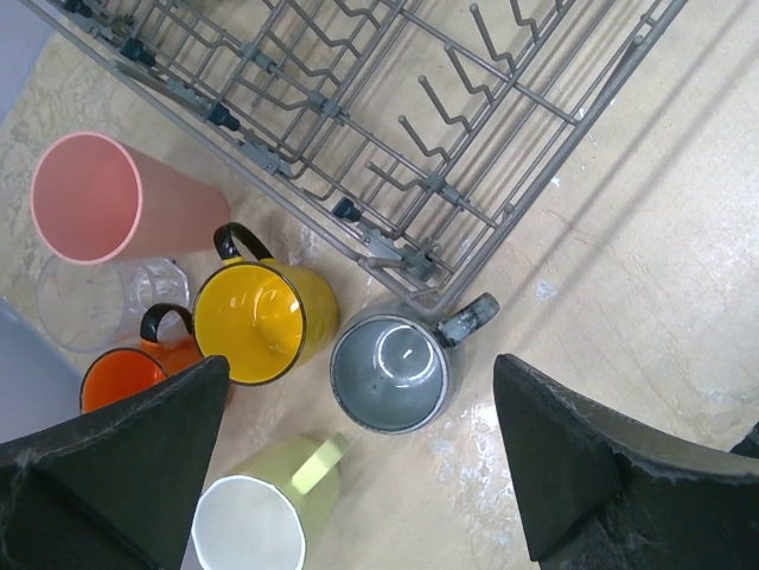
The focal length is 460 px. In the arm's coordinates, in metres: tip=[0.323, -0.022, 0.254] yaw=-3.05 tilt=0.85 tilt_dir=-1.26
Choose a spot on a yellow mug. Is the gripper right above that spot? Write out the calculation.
Yellow mug: pixel (267, 311)
Where the gripper would land: (429, 325)
Error right in the picture ~ -0.155 m
Error up in the picture ~ 0.002 m
Picture right, in the arm's axes = (cos(yaw), sin(yaw)) = (cos(-3.05), sin(-3.05)) = (-0.996, -0.091)
Picture up, in the arm's axes = (-sin(yaw), cos(yaw)) = (0.091, -0.996)
Move = error right * picture right + error up * picture up = -0.155 * (-0.996, -0.091) + 0.002 * (0.091, -0.996) = (0.155, 0.012) m
Target = tip + move = (0.323, -0.022) + (0.155, 0.012) = (0.478, -0.010) m
Distance to move = sqrt(0.155**2 + 0.012**2) = 0.155 m
Lined up (within 0.02 m)? 0.155 >= 0.02, so no
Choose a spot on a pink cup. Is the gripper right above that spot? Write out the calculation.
Pink cup: pixel (109, 202)
Where the gripper would land: (429, 325)
Error right in the picture ~ -0.251 m
Error up in the picture ~ 0.090 m
Picture right, in the arm's axes = (cos(yaw), sin(yaw)) = (cos(-3.05), sin(-3.05)) = (-0.996, -0.091)
Picture up, in the arm's axes = (-sin(yaw), cos(yaw)) = (0.091, -0.996)
Move = error right * picture right + error up * picture up = -0.251 * (-0.996, -0.091) + 0.090 * (0.091, -0.996) = (0.258, -0.067) m
Target = tip + move = (0.323, -0.022) + (0.258, -0.067) = (0.581, -0.089) m
Distance to move = sqrt(0.258**2 + (-0.067)**2) = 0.267 m
Lined up (within 0.02 m)? 0.267 >= 0.02, so no
